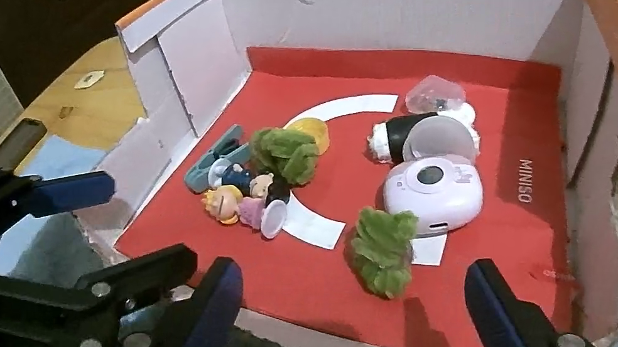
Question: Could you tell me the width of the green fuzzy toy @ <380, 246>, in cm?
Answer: About 2.7 cm.

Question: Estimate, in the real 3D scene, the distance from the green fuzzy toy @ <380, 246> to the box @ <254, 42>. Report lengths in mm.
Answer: About 213 mm.

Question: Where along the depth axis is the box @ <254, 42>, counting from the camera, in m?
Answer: About 0.303 m.

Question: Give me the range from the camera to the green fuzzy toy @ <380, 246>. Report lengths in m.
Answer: About 0.169 m.

